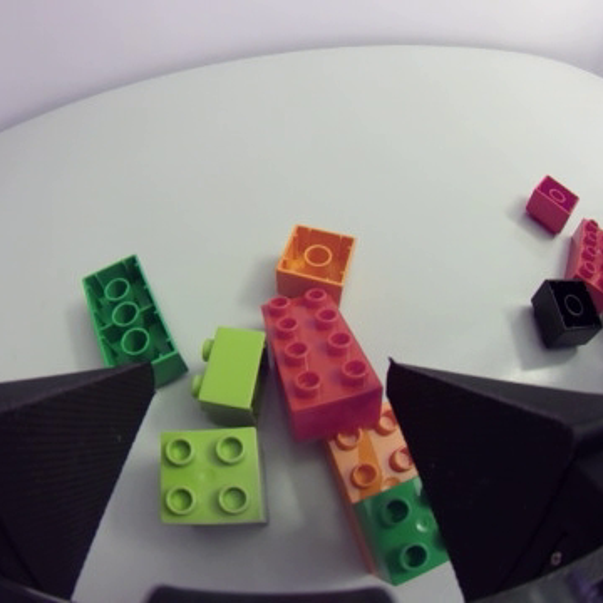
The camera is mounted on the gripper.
**Suppose the robot is aiming for the red block at 330,386 but is positioned above the lime-green square brick at 211,468 by mistake. To fix this, should it move right or left?**
Right

**Picture this frame reflected across its vertical center line. On which side of the red block at 330,386, left or right, does the lime-green square brick at 211,468 land?**
Right

**Suppose the image is mirrored top-to-bottom; is the lime-green square brick at 211,468 then positioned lower in it than the lime brick at 235,352?**
No

